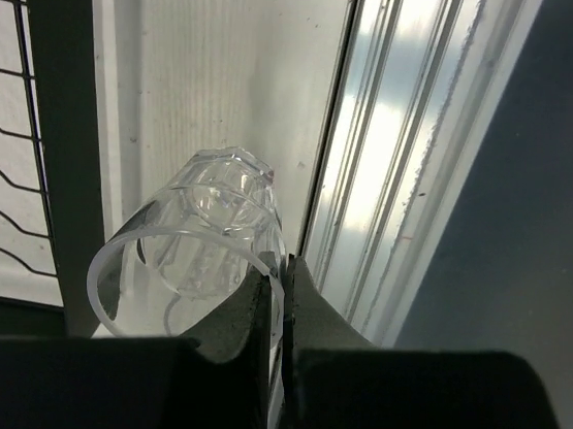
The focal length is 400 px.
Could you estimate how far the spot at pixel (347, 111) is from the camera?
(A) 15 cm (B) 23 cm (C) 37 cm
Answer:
(B)
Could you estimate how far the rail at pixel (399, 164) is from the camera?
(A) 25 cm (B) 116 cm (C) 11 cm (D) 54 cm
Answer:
(A)
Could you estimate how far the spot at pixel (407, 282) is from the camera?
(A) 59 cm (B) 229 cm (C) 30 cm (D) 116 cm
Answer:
(C)
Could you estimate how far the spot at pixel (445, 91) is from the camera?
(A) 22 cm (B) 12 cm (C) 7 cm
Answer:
(A)
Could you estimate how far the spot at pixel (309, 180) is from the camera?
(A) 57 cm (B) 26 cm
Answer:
(B)
